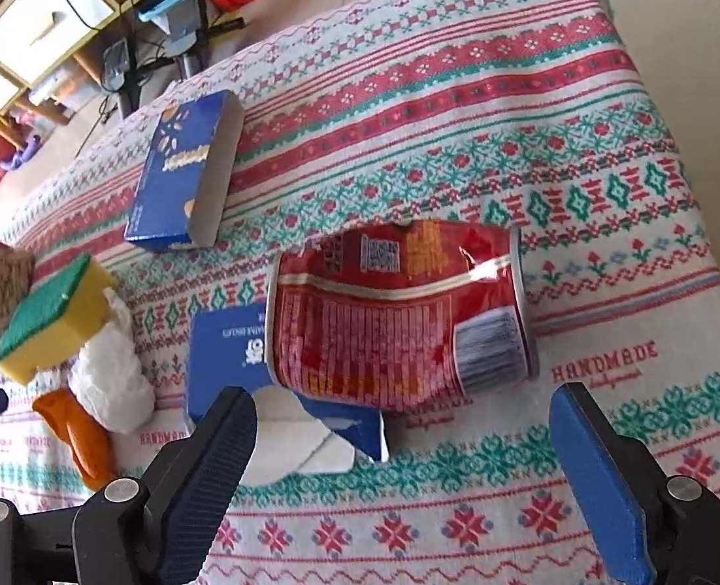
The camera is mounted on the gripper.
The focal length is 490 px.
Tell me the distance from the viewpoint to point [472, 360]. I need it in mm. About 136mm from the camera.
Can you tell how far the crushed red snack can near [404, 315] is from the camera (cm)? Around 15.5cm.
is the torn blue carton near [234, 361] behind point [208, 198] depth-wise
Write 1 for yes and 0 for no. 0
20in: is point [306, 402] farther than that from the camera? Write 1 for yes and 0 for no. 0
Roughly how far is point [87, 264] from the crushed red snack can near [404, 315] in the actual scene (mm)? Around 215mm, point to point.
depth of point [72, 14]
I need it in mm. Estimated at 805mm.
